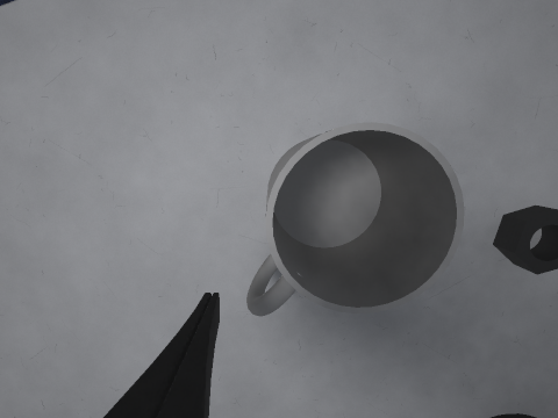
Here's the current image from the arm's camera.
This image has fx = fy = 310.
Q: Is the nut @ [550, 244] at less than 0.5 meters from the camera?
A: Yes
Q: how far away is the spot at pixel [365, 382] from the nut @ [550, 244]
Use meters. A rough figure will do. Number only.
A: 0.17
Q: What is the distance between the camera and the spot at pixel [293, 84]? Use meters. A rough figure will do. Number only.
A: 0.21
Q: The spot at pixel [477, 125] — depth? Use meters. A rough figure will do. Number only.
A: 0.22
Q: What's the distance to the spot at pixel [365, 382] from the camera position? Use meters. A rough figure will do. Number only.
A: 0.25
Q: Tell me the distance from the viewpoint to the spot at pixel [347, 325]. Use meters. A rough figure will do. Number only.
A: 0.24
Q: From this vantage point, how far off is the spot at pixel [427, 398]? Use meters. A rough figure will do. Number only.
A: 0.25
